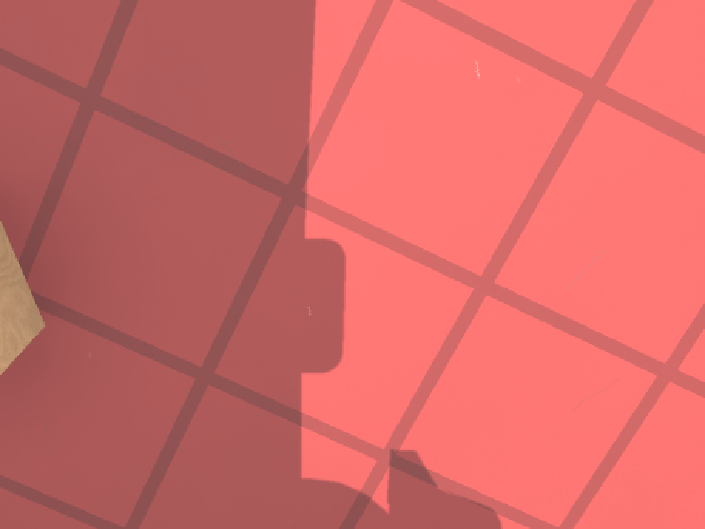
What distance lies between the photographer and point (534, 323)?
0.792 feet

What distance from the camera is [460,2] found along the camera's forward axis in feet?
0.721

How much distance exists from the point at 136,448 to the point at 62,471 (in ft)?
0.075

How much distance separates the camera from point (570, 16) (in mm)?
221

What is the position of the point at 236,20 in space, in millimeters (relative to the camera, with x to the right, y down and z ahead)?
(-28, -59, 219)

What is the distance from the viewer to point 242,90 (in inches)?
8.80

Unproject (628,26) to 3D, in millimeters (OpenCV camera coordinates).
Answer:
(65, -56, 222)

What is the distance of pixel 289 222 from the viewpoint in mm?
232

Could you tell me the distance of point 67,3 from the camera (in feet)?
0.711

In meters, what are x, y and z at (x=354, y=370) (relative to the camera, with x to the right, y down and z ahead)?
(0.000, 0.029, 0.244)

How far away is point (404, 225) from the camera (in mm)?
234

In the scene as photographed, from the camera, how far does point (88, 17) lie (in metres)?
0.218

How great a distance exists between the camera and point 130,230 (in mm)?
232
